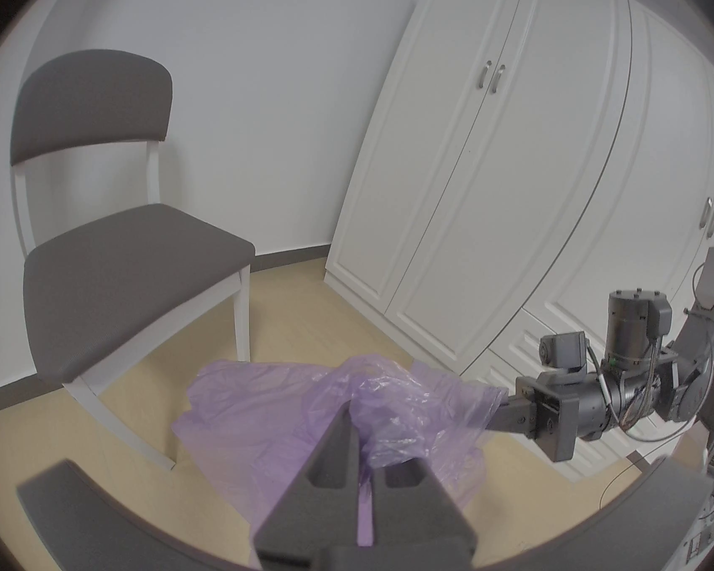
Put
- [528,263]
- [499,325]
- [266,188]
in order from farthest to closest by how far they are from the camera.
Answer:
1. [266,188]
2. [499,325]
3. [528,263]

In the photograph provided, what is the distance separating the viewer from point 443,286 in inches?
28.86

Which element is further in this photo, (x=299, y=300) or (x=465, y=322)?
(x=299, y=300)

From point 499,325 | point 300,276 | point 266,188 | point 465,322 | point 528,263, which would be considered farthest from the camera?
point 300,276

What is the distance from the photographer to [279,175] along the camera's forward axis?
0.847 metres

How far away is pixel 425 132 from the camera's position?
0.633 m

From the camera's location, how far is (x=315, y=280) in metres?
1.150

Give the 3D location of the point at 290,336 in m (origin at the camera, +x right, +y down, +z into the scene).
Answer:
(-0.251, 0.192, 0.789)

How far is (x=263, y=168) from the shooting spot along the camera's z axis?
0.773 meters

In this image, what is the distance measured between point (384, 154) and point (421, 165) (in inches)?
6.56

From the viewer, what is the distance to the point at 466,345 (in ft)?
2.361

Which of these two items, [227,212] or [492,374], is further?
[227,212]

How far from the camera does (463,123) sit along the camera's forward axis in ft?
1.796

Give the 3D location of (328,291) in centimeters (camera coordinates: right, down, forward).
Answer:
(-14.5, 2.9, 110.8)

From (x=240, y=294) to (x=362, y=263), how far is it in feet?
1.969

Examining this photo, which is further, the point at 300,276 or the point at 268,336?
the point at 300,276

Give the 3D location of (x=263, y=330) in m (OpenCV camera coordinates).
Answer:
(-0.349, 0.168, 0.769)

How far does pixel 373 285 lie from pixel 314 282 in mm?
353

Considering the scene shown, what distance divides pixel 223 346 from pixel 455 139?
3.347 feet

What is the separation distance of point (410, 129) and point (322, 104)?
0.415m

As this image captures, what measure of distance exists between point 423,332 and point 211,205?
95.4cm

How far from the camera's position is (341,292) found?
1096mm

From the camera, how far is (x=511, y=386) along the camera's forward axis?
0.618 m
